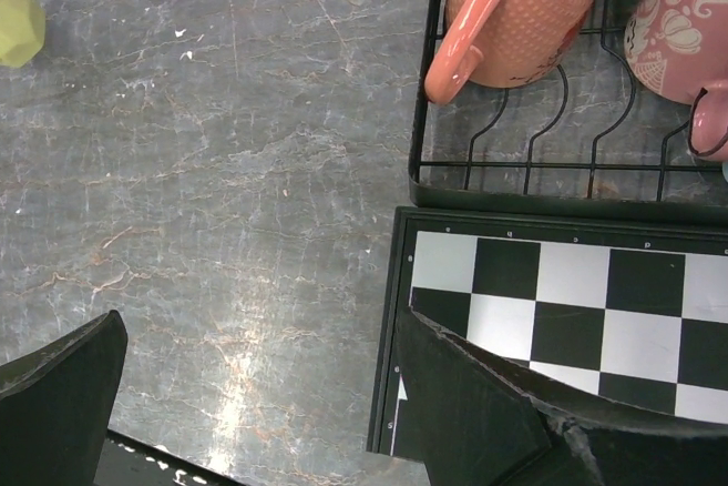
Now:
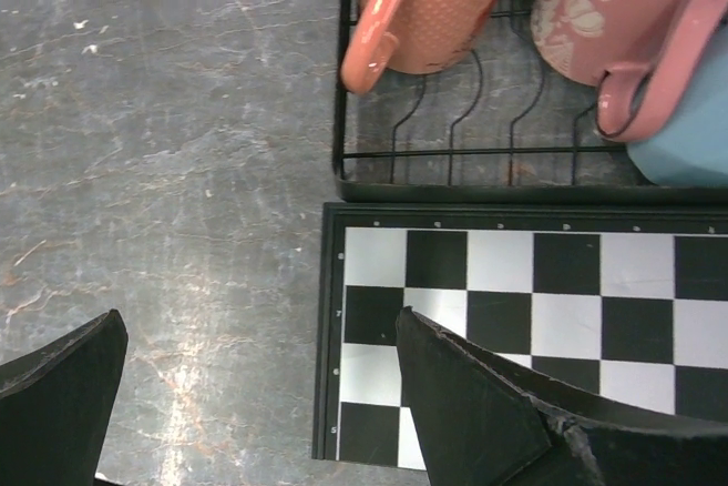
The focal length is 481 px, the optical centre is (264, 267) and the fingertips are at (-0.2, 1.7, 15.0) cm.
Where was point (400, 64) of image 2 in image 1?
[483, 78]
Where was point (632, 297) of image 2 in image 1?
[716, 322]
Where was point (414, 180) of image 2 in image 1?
[489, 190]
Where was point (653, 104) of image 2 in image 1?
out of view
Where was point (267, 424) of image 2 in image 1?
[324, 416]
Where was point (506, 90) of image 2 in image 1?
[592, 106]
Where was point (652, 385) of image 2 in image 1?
out of view
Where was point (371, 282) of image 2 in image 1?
[438, 286]
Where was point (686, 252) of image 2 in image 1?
out of view
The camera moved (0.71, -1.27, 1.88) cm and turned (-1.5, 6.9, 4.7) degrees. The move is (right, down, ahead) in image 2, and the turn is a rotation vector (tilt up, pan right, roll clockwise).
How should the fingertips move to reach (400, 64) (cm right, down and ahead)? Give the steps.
In image 1: (483, 78)
Lens distortion: small
Corrected for the turn = (483, 78) rotated by (1.5, -6.9, -4.7) degrees = (403, 57)
Disparity in y = 57 - 64 = -7 px, too small to triangulate
Estimated depth: about 29.8 cm
Right of the camera = (x - centre x) * depth / focal length = (400 - 264) * 29.8 / 481 = 8.4 cm
Down from the camera = (y - centre y) * depth / focal length = (64 - 267) * 29.8 / 481 = -12.6 cm
Offset = (right, down, depth) - fingertips = (8.4, -12.6, 29.8) - (-0.2, 1.7, 15.0) = (8.6, -14.3, 14.8) cm
Between the fingers? no
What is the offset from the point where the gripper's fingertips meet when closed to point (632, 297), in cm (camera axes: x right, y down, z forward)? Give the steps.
In image 1: (716, 322)
Lens distortion: small
Corrected for the turn = (716, 322) rotated by (1.5, -6.9, -4.7) degrees = (619, 273)
Disparity in y = 273 - 297 = -24 px
Pixels from centre = 273 - 267 = 6 px
Depth = (focal length * move down - pixels from centre * move ahead) / disparity = (481 * (-1.27) - 6 * 1.88) / (-24) = (-610.87 - 11.28) / (-24) = -622.15 / (-24) = 25.9 cm
Right of the camera: about 20.1 cm
Down from the camera: about 1.6 cm
Offset = (right, down, depth) - fingertips = (20.1, 1.6, 25.9) - (-0.2, 1.7, 15.0) = (20.3, -0.1, 10.9) cm
Between the fingers? no
